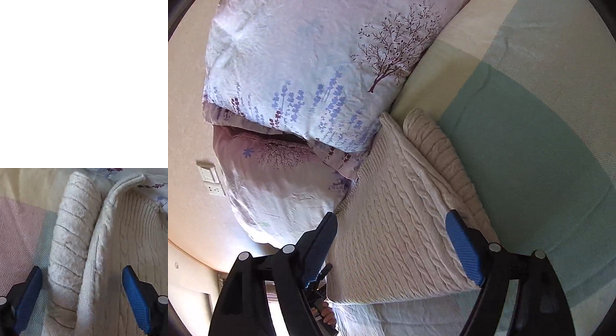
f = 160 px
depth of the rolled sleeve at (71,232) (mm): 118
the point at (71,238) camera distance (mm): 118
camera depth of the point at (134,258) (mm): 168
